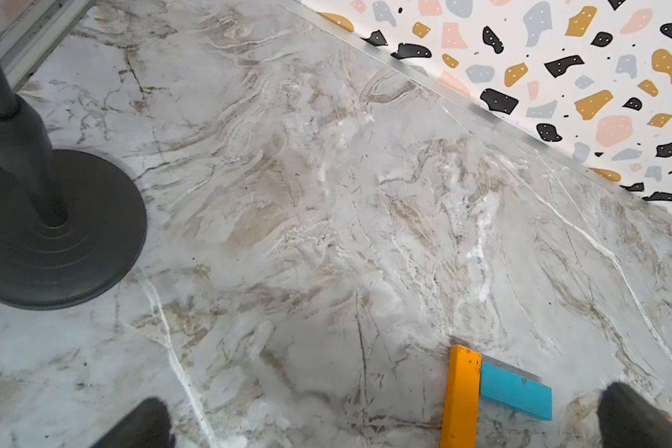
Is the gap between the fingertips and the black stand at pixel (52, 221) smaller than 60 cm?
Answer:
Yes
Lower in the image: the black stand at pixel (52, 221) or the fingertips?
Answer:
The fingertips
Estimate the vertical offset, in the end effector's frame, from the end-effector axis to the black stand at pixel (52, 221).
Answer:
Down by 6.5 cm
